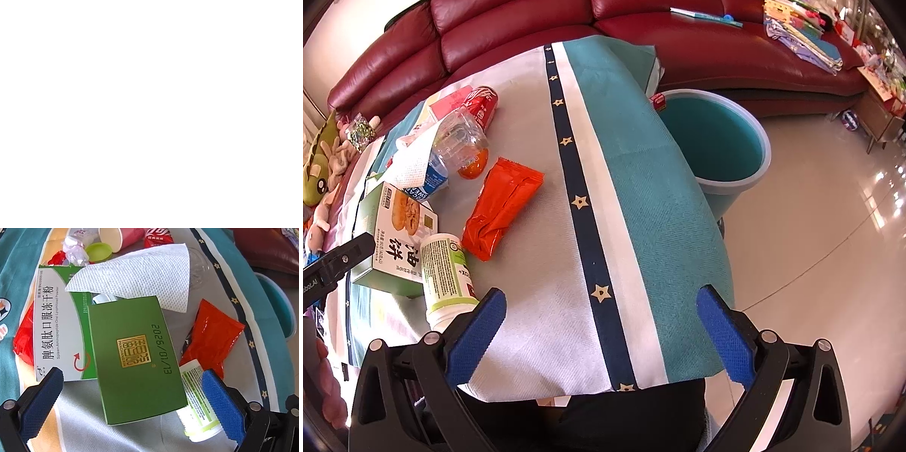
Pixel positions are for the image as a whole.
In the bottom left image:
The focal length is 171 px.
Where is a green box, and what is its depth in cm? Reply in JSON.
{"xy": [136, 356], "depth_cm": 12.2}
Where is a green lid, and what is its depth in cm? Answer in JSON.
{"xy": [98, 251], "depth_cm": 31.1}
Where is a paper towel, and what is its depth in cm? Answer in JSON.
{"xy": [141, 279], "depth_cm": 17.9}
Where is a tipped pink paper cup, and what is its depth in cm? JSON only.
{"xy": [120, 233], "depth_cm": 26.9}
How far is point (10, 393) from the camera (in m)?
0.183
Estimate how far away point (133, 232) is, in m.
0.289
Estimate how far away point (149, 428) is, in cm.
17.6
